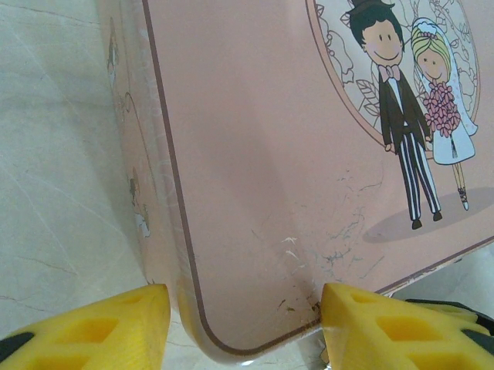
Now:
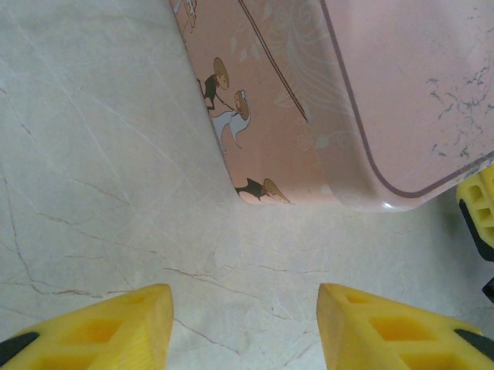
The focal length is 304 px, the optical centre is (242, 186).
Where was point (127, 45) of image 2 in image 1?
[71, 127]
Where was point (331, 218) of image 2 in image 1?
hidden
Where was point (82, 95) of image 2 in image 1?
[28, 178]
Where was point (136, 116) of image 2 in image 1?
[81, 192]
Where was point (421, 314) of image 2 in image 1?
on the gripper
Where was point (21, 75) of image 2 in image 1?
out of view
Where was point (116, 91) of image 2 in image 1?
[61, 170]
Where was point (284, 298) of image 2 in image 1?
hidden
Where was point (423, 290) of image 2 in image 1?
hidden
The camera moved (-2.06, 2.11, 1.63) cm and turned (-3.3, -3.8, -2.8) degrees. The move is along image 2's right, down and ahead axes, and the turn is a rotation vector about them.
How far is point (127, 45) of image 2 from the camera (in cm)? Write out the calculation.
In image 1: (71, 127)
Lens distortion: small
Without the rotation = (71, 127) rotated by (3.3, 3.8, 2.8) degrees = (98, 103)
Disparity in y = 103 - 45 = 58 px
Pixels from centre = 103 - 186 = -83 px
Depth = (focal length · move down - pixels from centre · move ahead) / disparity = (304 · 2.11 - (-83) · 1.63) / 58 = (641.44 - (-135.29)) / 58 = 776.73 / 58 = 13.4 cm
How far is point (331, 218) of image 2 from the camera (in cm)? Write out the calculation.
In image 1: hidden, so can't triangulate
Depth ≈ 17.1 cm
